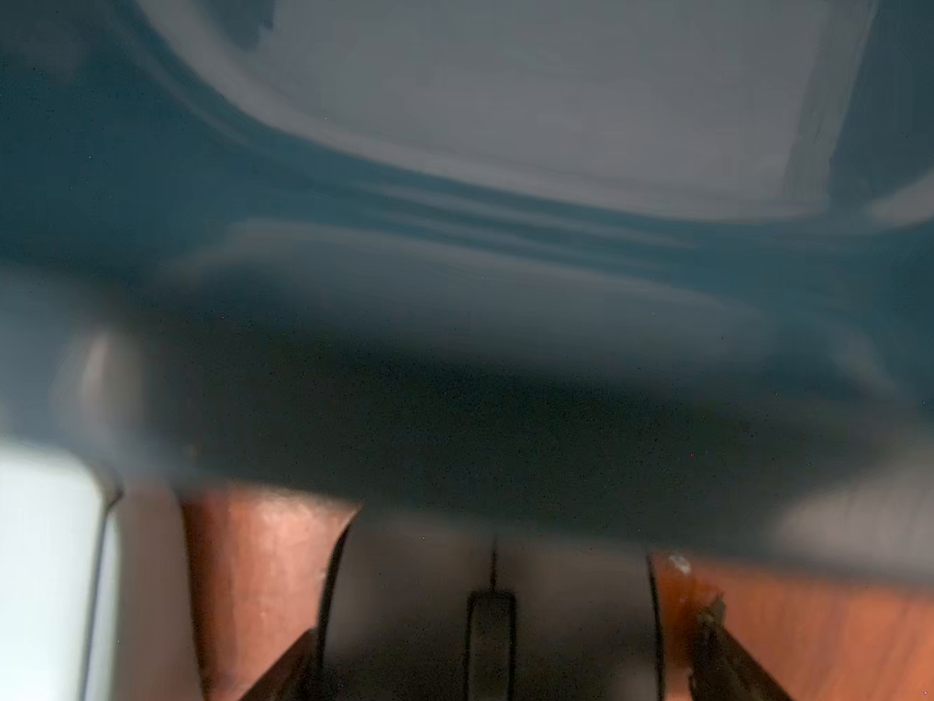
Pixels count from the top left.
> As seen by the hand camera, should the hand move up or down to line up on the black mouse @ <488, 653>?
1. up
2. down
1. up
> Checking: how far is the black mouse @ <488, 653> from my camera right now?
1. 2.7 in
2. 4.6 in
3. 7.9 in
1. 2.7 in
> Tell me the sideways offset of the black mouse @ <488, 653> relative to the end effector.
left: 0.2 in
